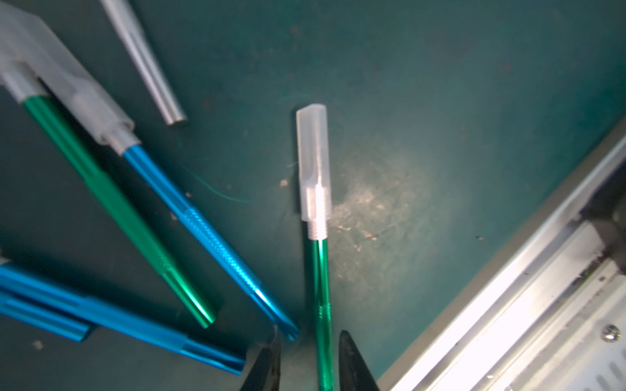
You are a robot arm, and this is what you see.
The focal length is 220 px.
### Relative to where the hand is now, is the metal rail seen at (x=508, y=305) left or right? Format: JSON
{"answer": "right"}

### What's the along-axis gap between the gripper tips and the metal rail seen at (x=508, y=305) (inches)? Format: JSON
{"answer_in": 0.8}

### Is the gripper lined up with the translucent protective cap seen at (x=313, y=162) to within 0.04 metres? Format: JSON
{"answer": false}

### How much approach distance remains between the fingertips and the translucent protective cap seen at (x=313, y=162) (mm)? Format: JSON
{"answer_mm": 23}

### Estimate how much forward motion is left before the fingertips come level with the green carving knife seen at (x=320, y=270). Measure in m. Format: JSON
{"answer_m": 0.008}

